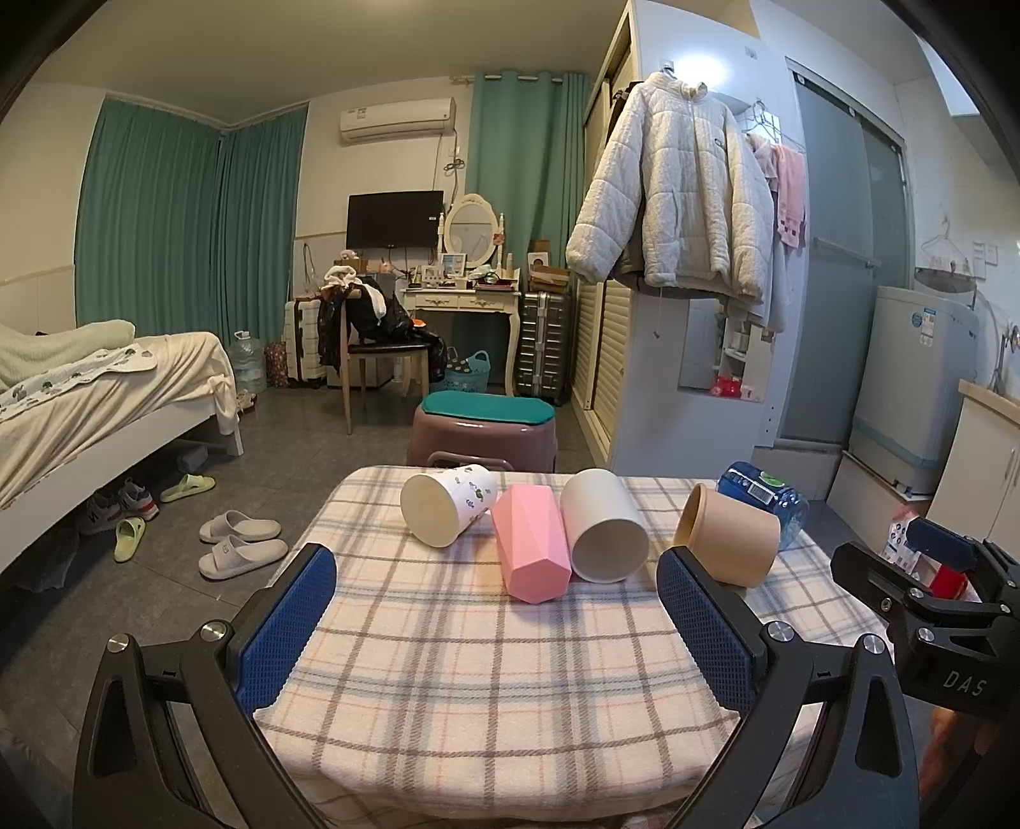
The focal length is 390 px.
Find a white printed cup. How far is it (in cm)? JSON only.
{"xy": [447, 511], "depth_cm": 34.6}
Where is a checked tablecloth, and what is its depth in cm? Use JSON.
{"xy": [485, 670], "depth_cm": 23.6}
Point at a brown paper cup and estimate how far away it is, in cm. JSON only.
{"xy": [727, 542], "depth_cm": 28.2}
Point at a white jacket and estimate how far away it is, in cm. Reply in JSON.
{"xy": [676, 192], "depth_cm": 86.8}
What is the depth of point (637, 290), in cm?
108.1
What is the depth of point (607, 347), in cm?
172.6
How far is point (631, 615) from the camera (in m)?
0.285
